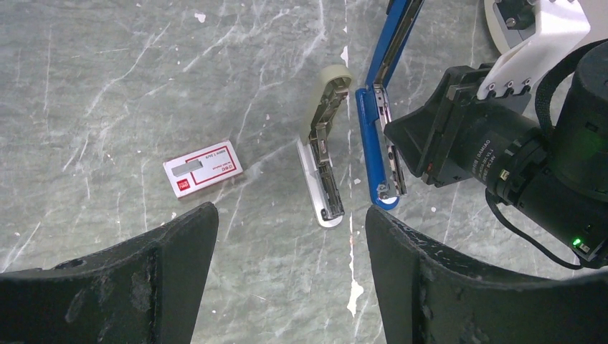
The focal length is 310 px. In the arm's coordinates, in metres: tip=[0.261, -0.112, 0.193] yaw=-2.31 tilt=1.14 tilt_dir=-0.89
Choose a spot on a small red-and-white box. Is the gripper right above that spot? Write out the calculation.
Small red-and-white box: pixel (197, 170)
Going straight down, the gripper lands at: (241, 227)
Offset right in the image ≈ -0.048 m
Offset up in the image ≈ 0.054 m
Image right, in the arm's axes = (cos(yaw), sin(yaw)) = (cos(-2.31), sin(-2.31)) = (-0.674, -0.739)
Image up, in the arm's axes = (-sin(yaw), cos(yaw)) = (0.739, -0.674)
Move = offset right · image right + offset up · image up = -0.048 · (-0.674, -0.739) + 0.054 · (0.739, -0.674) = (0.072, -0.001) m
New position = tip + move = (0.261, -0.112) + (0.072, -0.001) = (0.333, -0.113) m
Length of the move = √(0.072² + (-0.001)²) = 0.072 m
Lined up (within 0.02 m)? 0.072 ≥ 0.02, so no
